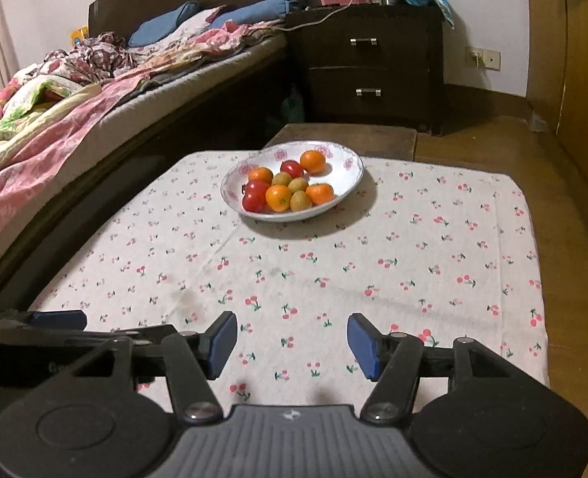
The surface at (457, 268) lies at a distance from the surface at (524, 80) of about 54.9 inches.
The surface at (117, 241) lies at a distance from the surface at (366, 230) of about 13.5 inches.
The surface at (207, 129) lies at a distance from the surface at (235, 378) of about 24.6 inches.
The surface at (235, 378) appears at a camera distance of 9.1 inches.
Looking at the surface at (457, 268) and the surface at (524, 80), what sits nearer the lens is the surface at (457, 268).
